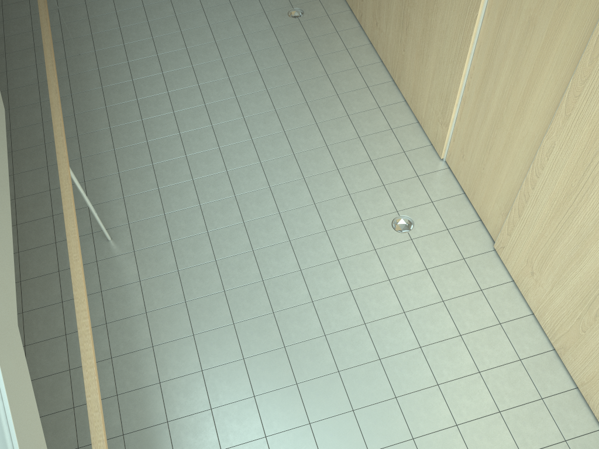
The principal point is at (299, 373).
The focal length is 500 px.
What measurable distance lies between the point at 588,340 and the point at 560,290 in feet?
1.29

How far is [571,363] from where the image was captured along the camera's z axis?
3.50 meters

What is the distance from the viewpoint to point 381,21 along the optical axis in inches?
193

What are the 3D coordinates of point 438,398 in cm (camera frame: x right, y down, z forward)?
(99, 18, 354)

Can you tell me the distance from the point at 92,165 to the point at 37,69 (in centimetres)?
170

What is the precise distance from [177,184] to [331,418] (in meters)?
2.66

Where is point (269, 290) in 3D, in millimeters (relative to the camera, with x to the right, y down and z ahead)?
(-238, -663, 4000)

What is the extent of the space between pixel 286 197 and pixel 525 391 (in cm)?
257

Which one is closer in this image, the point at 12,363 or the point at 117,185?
the point at 12,363

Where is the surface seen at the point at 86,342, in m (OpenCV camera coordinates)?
(-1.23, -0.18, 2.88)

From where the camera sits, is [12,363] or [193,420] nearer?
[12,363]

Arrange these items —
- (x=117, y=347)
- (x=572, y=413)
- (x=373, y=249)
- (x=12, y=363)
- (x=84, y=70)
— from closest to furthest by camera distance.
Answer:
(x=12, y=363)
(x=572, y=413)
(x=117, y=347)
(x=373, y=249)
(x=84, y=70)

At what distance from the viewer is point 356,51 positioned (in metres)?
5.24

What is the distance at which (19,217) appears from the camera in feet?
14.7

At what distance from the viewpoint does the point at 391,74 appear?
5.01m

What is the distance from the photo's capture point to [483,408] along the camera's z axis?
349 centimetres

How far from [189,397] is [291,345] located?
2.78 ft

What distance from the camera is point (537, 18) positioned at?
2927mm

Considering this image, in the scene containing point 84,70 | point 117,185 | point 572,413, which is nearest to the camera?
point 572,413

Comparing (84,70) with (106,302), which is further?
(84,70)

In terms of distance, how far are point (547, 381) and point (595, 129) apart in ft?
5.36

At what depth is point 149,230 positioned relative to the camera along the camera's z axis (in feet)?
14.2

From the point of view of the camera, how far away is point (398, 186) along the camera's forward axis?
441cm
